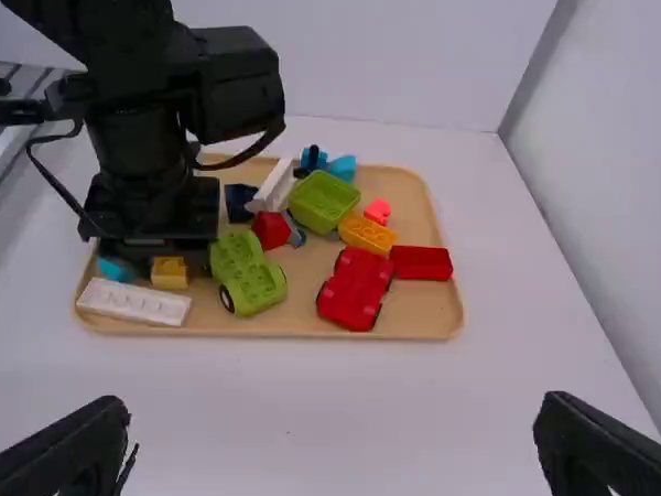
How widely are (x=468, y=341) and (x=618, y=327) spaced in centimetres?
19.0

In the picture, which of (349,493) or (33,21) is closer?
(33,21)

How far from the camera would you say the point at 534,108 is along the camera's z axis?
0.669 meters

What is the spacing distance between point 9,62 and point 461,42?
638 millimetres

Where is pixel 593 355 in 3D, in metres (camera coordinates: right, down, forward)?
(0.276, 0.113, 0.446)

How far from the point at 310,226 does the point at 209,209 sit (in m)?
0.146

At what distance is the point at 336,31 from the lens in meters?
0.599

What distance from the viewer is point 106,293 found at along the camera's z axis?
401 mm

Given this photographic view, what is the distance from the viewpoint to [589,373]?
1.412 ft

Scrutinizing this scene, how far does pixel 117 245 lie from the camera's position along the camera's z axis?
348mm

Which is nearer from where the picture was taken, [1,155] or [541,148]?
[1,155]

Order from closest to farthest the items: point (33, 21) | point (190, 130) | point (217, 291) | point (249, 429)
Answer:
point (33, 21), point (190, 130), point (249, 429), point (217, 291)

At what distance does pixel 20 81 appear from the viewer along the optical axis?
58.4 cm

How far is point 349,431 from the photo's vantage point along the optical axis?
35.8 cm

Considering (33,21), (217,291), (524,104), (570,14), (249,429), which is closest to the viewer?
(33,21)

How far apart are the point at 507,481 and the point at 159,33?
40.5cm

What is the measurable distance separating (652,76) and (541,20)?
0.648 feet

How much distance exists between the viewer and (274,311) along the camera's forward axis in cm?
42.5

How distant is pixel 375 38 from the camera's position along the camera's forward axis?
0.609 m

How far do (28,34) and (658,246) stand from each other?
811mm

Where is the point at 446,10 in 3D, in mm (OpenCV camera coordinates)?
(156, -320, 586)

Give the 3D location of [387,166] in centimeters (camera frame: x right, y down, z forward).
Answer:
(7.8, -11.1, 59.9)

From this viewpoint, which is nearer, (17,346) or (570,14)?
(17,346)
